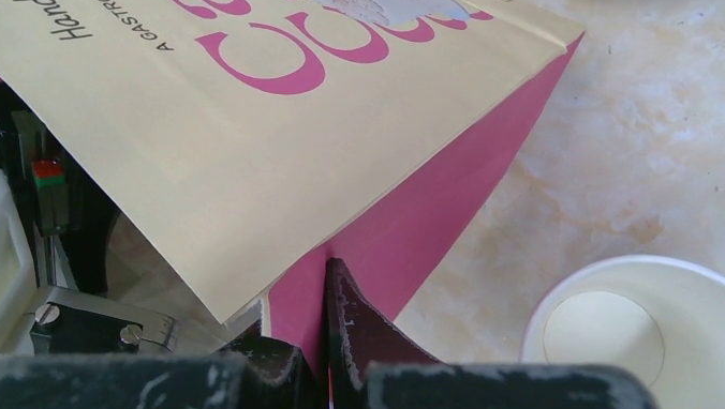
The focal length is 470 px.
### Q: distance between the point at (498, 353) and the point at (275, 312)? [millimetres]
265

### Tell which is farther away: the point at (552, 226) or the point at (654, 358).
point at (552, 226)

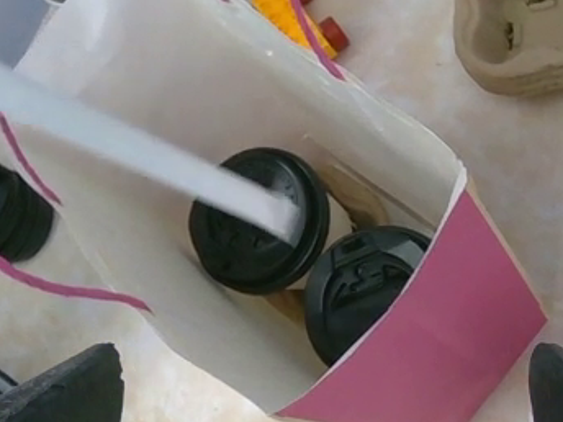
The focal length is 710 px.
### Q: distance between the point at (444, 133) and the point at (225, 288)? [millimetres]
215

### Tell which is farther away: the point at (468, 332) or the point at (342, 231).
point at (342, 231)

